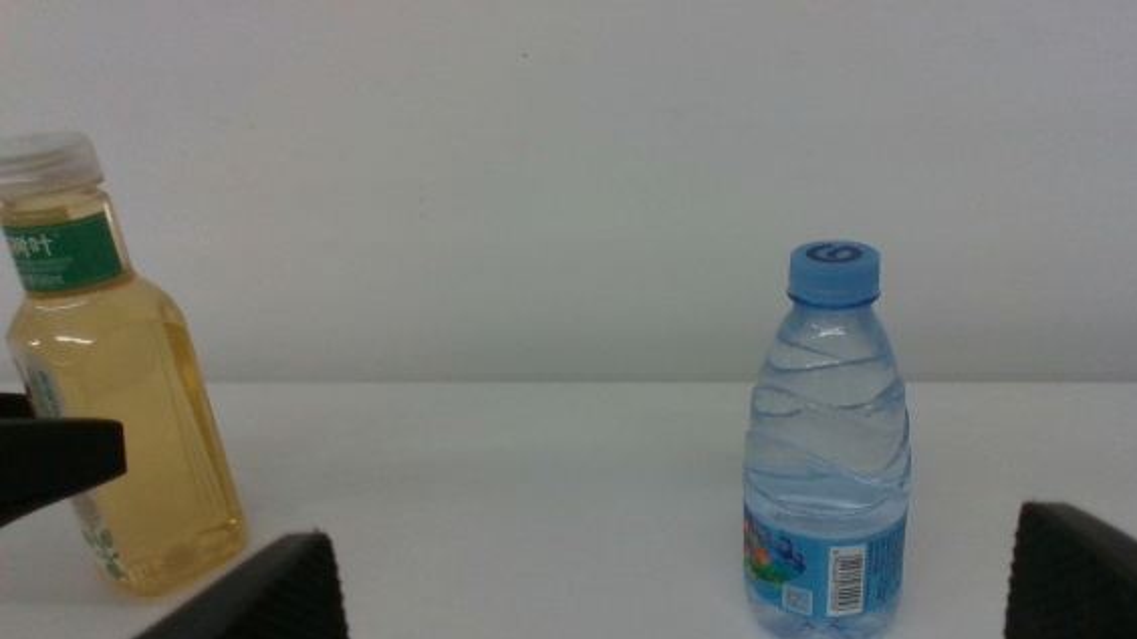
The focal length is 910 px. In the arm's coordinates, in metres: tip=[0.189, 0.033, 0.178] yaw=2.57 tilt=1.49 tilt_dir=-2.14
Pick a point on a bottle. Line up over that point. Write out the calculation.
Bottle: at (827, 442)
Going straight down, the gripper lands: below the picture
Error right in the picture ≈ 0.060 m
Error up in the picture ≈ 0.197 m
Picture right, in the arm's axes = (cos(yaw), sin(yaw)) = (cos(2.57), sin(2.57)) = (-0.841, 0.541)
Picture up, in the arm's axes = (-sin(yaw), cos(yaw)) = (-0.541, -0.841)
Move = error right × picture right + error up × picture up = 0.060 × (-0.841, 0.541) + 0.197 × (-0.541, -0.841) = (-0.157, -0.133) m
Goal = tip + move = (0.189, 0.033) + (-0.157, -0.133) = (0.032, -0.100) m
Distance to move = √((-0.157)² + (-0.133)²) = 0.206 m
Lined up before the move (within 0.02 m)? 0.206 ≥ 0.02, so no
